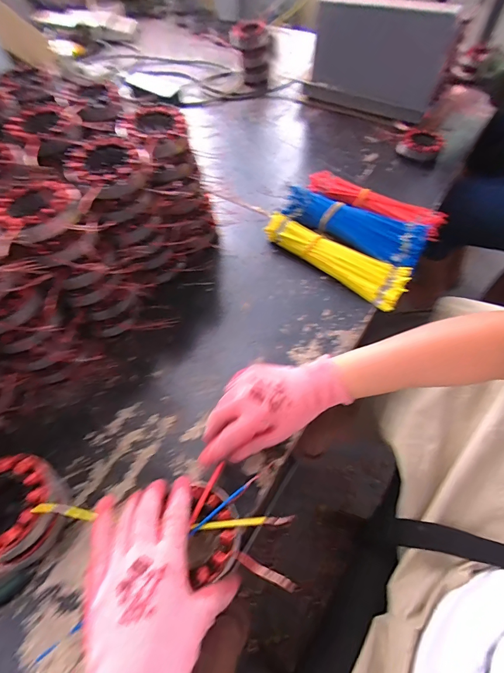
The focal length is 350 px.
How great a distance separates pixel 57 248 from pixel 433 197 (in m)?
0.700

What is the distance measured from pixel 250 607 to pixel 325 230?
0.774 m

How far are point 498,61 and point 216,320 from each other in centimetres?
71.9

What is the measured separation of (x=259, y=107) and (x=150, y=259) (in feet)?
2.045

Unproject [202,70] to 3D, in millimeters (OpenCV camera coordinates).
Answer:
(-145, -773, 1032)

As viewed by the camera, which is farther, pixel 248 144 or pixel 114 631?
pixel 248 144

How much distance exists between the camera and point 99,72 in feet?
3.022

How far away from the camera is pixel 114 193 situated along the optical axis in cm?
41.9

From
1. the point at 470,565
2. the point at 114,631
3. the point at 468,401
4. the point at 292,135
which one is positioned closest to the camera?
the point at 114,631

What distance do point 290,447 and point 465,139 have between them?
2.583 feet

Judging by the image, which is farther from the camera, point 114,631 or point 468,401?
point 468,401

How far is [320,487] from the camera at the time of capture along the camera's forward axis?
0.887 metres

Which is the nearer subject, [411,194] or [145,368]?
[145,368]

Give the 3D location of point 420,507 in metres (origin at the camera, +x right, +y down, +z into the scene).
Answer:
(0.213, 0.216, 0.449)

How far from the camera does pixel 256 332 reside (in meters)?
0.494

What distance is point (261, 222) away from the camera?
24.67 inches

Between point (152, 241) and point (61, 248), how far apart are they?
0.406ft

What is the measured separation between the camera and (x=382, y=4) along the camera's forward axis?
0.705 meters

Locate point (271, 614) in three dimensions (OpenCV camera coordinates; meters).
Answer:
(0.040, 0.582, 0.743)

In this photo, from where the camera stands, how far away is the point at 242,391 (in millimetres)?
349

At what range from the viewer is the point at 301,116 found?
0.865m

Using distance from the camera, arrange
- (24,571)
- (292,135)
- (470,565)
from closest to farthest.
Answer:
(24,571) → (470,565) → (292,135)

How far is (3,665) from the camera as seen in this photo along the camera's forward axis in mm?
299
